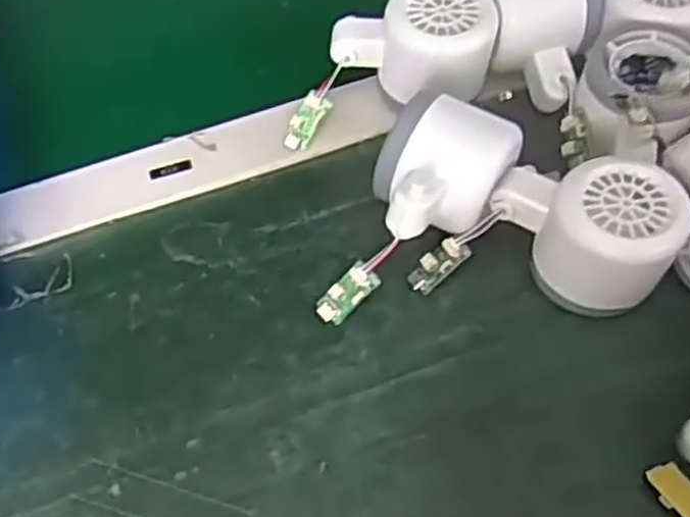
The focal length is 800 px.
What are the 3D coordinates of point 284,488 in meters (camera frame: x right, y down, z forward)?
(-0.027, 0.101, 0.341)

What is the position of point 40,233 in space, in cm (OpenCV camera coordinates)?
(-16.2, -1.4, 40.9)

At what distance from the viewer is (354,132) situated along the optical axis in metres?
0.449

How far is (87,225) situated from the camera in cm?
41.5

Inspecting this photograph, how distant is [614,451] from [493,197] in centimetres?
12.9

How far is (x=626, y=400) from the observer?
0.364 metres

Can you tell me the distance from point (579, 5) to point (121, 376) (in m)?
0.303

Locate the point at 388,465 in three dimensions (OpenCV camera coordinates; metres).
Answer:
(0.019, 0.092, 0.351)

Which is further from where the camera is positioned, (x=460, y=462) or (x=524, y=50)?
(x=524, y=50)

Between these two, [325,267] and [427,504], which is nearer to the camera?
[427,504]

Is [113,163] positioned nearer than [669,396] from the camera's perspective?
No

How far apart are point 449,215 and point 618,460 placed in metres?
0.132

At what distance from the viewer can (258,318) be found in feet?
1.269

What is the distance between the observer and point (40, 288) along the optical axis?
15.41 inches

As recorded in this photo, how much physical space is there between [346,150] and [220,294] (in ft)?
0.361

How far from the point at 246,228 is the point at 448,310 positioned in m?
0.112

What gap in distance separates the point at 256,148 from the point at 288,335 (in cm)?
11.9

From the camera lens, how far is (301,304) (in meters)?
0.392

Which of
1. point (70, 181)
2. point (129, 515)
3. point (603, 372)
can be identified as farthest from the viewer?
point (70, 181)

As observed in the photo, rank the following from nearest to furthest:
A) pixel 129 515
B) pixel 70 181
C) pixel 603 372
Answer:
1. pixel 129 515
2. pixel 603 372
3. pixel 70 181

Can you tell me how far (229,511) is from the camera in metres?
0.334

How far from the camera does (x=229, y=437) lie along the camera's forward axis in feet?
1.155

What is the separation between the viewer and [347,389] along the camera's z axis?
370mm
